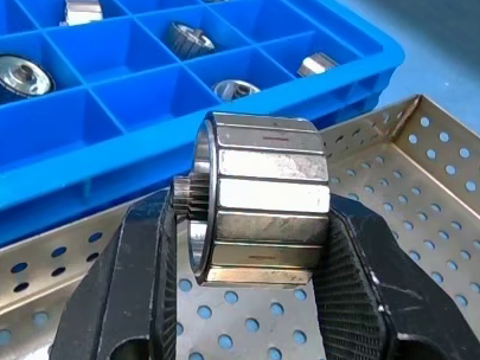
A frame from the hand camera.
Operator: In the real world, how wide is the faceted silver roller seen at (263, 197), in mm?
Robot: 31 millimeters
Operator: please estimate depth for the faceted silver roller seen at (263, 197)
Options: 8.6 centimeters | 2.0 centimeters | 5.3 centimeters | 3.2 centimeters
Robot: 8.6 centimeters
